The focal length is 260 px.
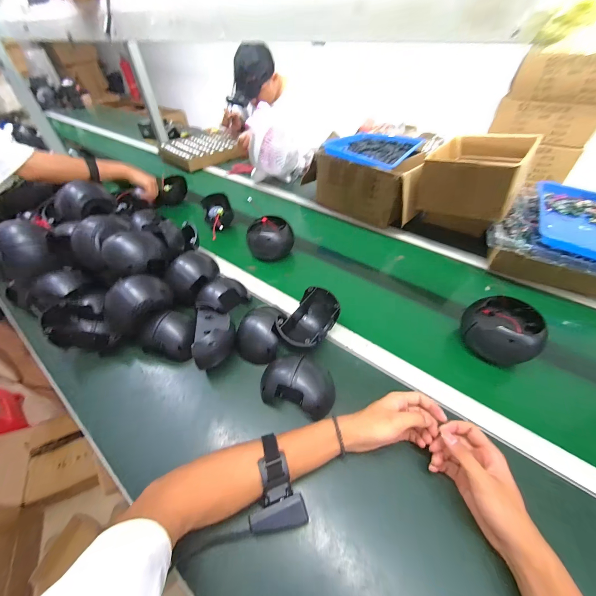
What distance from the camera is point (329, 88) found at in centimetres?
199.4

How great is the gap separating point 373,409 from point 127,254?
0.546 meters

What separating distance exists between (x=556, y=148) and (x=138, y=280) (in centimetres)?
206.1

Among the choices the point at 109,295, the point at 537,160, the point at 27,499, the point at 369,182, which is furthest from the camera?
the point at 537,160

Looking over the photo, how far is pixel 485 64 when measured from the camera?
1.543 meters

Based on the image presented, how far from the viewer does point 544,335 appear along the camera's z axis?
46.6cm

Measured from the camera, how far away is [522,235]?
0.676 m

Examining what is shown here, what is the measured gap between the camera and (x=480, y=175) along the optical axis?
632 millimetres

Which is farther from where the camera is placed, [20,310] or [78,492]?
[78,492]

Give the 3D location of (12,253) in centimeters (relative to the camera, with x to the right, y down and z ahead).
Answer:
(-59.3, -9.3, 54.3)

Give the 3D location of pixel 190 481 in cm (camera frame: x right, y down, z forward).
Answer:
(-13.6, 23.1, 33.0)

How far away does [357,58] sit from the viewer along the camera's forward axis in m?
1.822

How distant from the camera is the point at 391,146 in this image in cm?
93.1

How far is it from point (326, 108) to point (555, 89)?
1.395 meters

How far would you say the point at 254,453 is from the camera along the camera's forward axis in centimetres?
36.6

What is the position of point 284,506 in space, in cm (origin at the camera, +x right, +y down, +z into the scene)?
(-1.7, 26.2, 33.0)

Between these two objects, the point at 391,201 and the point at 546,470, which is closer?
the point at 546,470

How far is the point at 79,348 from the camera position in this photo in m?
0.517

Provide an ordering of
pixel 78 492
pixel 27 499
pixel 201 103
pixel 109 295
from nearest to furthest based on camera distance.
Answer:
pixel 109 295
pixel 27 499
pixel 78 492
pixel 201 103

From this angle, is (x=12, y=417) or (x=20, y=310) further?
(x=12, y=417)

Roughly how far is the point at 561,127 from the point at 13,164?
229.0 centimetres

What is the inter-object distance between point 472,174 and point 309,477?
74.6 cm

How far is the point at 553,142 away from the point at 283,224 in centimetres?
176.5
